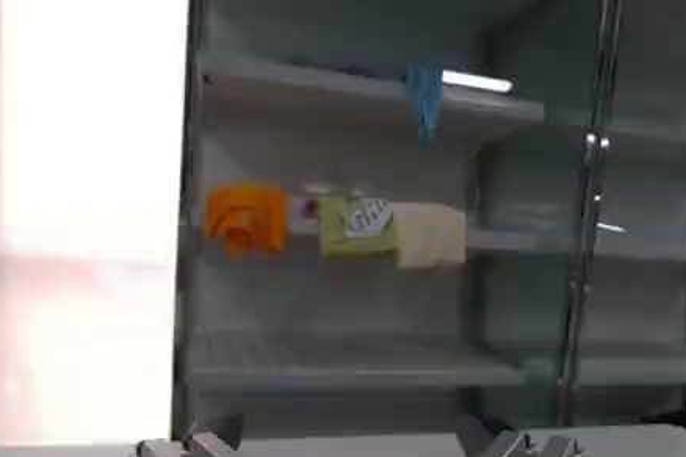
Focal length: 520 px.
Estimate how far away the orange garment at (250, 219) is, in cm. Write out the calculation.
True size ≈ 17.2 cm
Edge pixels: (207, 219), (285, 219)
Size in pixels = 285 - 207 = 78 px
Depth = focal length * true size / size in pixels = 520 * 17.2 / 78 = 114.7 cm
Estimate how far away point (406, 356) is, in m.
1.420
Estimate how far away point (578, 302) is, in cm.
126.5
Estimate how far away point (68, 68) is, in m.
1.582
